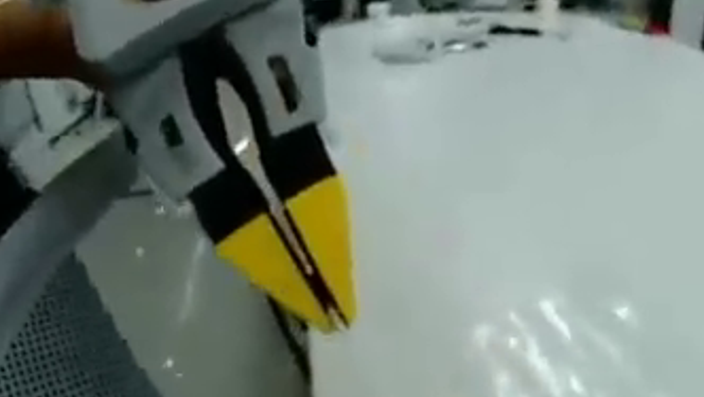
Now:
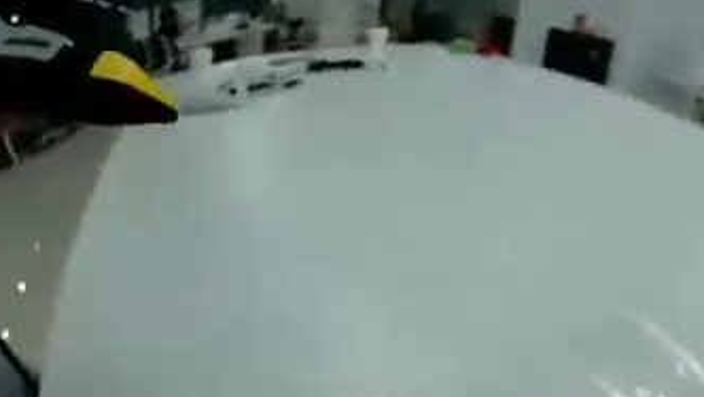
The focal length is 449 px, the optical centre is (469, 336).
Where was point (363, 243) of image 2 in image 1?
[589, 193]
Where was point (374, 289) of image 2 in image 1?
[604, 229]
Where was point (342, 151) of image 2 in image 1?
[551, 115]
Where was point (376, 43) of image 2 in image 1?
[547, 11]
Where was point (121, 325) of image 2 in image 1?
[388, 228]
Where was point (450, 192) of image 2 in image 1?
[649, 162]
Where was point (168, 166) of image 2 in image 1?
[386, 107]
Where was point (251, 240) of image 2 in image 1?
[493, 178]
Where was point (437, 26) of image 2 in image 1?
out of view
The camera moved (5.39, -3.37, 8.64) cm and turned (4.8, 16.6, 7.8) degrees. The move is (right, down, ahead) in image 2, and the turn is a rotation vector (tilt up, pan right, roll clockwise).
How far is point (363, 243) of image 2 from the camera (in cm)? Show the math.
Same point in image 1: (589, 193)
Lens distortion: too large to triangulate
Estimated depth ~ 31.2 cm
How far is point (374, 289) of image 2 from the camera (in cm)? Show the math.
Same point in image 1: (604, 229)
Lens distortion: too large to triangulate
Estimated depth ~ 27.2 cm
